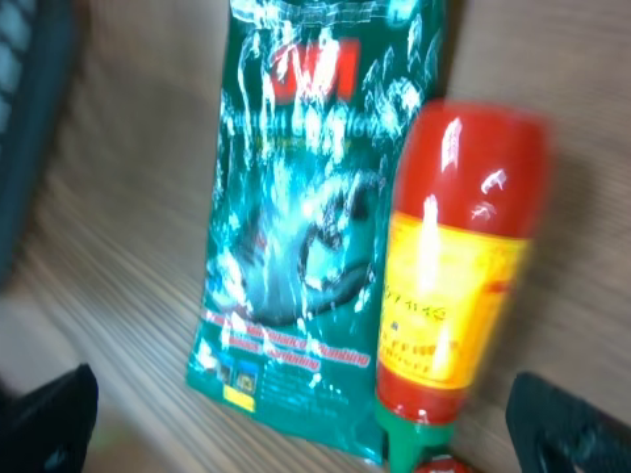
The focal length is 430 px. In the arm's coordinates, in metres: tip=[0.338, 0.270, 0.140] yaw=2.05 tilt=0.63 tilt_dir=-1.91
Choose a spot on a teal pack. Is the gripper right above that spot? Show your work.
Teal pack: pixel (334, 61)
Going straight down, the gripper lands at: (409, 319)
Gap right in the picture ≈ -0.051 m
Gap up in the picture ≈ 0.138 m
Picture right, in the arm's axes = (cos(yaw), sin(yaw)) = (cos(2.05), sin(2.05)) = (-0.461, 0.887)
Picture up, in the arm's axes = (-sin(yaw), cos(yaw)) = (-0.887, -0.461)
Move = gap right × picture right + gap up × picture up = -0.051 × (-0.461, 0.887) + 0.138 × (-0.887, -0.461) = (-0.099, -0.109) m
Target = tip + move = (0.338, 0.270) + (-0.099, -0.109) = (0.239, 0.161) m
Distance to move = √((-0.099)² + (-0.109)²) = 0.147 m
Lined up (within 0.02 m)? 0.147 ≥ 0.02, so no
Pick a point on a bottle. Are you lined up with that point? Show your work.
Bottle: pixel (473, 163)
Going straight down, the gripper lands at: (409, 319)
Gap right in the picture ≈ 0.027 m
Gap up in the picture ≈ 0.066 m
Picture right, in the arm's axes = (cos(yaw), sin(yaw)) = (cos(2.05), sin(2.05)) = (-0.461, 0.887)
Picture up, in the arm's axes = (-sin(yaw), cos(yaw)) = (-0.887, -0.461)
Move = gap right × picture right + gap up × picture up = 0.027 × (-0.461, 0.887) + 0.066 × (-0.887, -0.461) = (-0.071, -0.006) m
Target = tip + move = (0.338, 0.270) + (-0.071, -0.006) = (0.267, 0.264) m
Distance to move = √((-0.071)² + (-0.006)²) = 0.071 m
Lined up (within 0.02 m)? 0.071 ≥ 0.02, so no
